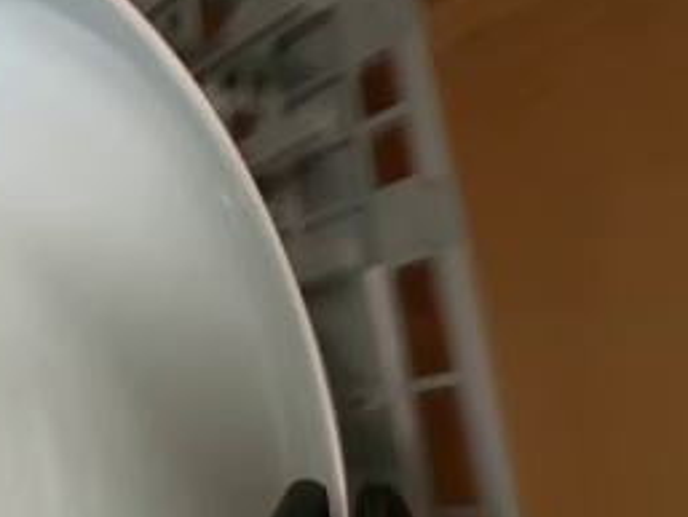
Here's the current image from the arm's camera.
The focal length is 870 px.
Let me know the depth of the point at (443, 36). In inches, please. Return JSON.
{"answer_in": 19.9}

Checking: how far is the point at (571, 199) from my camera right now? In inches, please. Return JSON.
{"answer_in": 18.1}

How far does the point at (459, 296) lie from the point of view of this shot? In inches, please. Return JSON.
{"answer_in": 14.5}

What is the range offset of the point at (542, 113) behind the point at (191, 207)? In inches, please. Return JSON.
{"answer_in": 14.0}

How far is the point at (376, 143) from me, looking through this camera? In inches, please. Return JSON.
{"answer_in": 15.2}

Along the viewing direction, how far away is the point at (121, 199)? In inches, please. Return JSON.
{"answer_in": 4.7}

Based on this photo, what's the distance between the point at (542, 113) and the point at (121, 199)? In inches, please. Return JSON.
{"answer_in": 15.1}

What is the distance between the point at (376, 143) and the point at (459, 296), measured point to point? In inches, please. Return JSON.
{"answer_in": 3.1}

